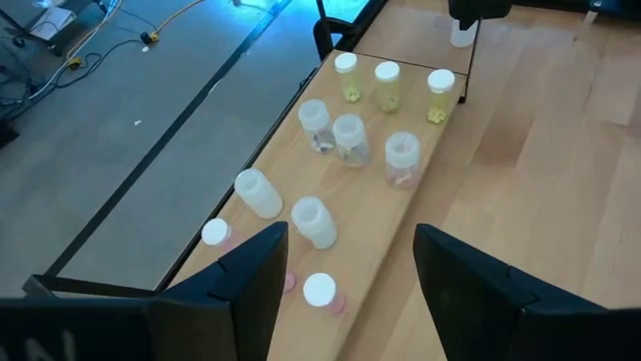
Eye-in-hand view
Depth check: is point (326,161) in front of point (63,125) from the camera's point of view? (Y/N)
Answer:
Y
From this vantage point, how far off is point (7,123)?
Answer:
roughly 2.25 m
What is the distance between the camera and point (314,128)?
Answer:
roughly 0.36 m
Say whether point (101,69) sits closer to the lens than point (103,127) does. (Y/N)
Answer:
N
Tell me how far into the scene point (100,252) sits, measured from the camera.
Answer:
roughly 1.57 m
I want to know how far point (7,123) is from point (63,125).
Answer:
roughly 0.49 m
